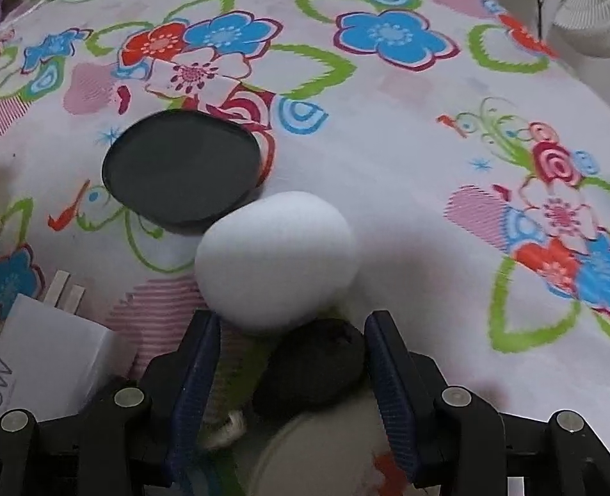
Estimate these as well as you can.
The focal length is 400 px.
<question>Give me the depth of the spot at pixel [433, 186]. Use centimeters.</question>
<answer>15.8</answer>
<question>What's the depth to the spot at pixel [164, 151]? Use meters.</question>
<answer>0.156</answer>
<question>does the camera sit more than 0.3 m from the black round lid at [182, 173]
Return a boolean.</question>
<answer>false</answer>
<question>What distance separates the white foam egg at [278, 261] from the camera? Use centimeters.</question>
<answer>12.1</answer>
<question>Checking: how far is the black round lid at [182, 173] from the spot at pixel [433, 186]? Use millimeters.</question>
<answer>103</answer>
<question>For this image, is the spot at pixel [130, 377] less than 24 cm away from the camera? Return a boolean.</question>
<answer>true</answer>
